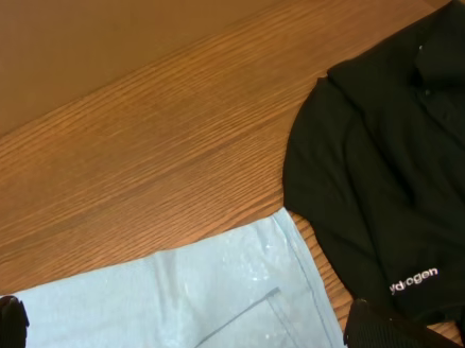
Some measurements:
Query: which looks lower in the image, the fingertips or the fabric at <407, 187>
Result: the fingertips
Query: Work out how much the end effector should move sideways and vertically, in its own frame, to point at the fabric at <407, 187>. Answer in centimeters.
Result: right by 22.0; down by 6.9
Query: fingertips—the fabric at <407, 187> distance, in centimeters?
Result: 33.5
